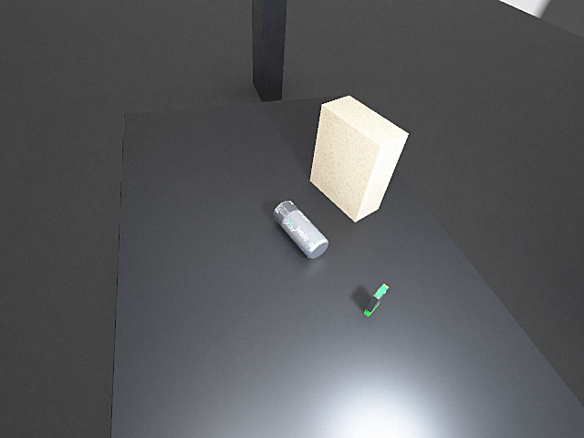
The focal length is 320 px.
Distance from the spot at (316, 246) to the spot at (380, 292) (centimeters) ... 15.0 cm
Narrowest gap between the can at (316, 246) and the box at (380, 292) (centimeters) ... 13.7 cm
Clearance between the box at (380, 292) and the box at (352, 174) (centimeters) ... 20.1 cm
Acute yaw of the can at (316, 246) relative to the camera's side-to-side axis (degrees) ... 55°
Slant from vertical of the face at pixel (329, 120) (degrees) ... 0°
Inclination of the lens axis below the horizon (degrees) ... 48°
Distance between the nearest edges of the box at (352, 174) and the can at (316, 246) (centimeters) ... 10.7 cm
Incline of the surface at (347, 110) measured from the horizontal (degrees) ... 0°
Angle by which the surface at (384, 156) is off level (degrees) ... 90°
